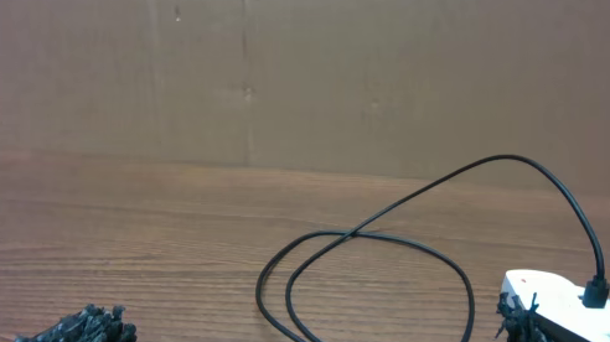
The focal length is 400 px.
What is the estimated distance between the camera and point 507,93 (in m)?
0.551

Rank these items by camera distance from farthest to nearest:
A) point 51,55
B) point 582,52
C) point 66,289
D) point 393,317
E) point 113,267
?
point 51,55
point 582,52
point 113,267
point 66,289
point 393,317

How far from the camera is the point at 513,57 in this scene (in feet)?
1.749

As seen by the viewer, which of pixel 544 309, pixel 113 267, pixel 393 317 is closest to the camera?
pixel 544 309

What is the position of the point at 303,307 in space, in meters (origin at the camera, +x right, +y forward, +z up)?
(-0.001, 0.361, -0.124)

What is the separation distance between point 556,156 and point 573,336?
590 mm

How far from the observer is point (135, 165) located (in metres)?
0.661

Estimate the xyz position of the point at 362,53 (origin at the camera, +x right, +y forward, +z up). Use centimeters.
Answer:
(8.1, 56.5, 16.3)

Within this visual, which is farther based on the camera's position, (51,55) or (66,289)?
(51,55)

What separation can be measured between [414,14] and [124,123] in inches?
18.80

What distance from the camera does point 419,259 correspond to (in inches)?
16.75

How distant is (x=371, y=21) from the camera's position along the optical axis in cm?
54.7

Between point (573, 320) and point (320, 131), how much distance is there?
16.37 inches

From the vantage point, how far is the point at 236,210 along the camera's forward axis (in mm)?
526

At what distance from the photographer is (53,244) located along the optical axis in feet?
1.483

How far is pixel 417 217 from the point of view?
0.511m

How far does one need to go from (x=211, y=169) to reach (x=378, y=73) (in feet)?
0.972

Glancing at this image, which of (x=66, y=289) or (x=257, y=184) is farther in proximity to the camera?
(x=257, y=184)

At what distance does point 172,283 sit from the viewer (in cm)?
39.3

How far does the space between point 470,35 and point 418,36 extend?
0.222ft

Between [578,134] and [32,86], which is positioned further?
[32,86]

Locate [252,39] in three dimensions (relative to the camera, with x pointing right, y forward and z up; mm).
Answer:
(-74, 583, 188)

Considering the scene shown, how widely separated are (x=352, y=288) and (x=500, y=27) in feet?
1.286
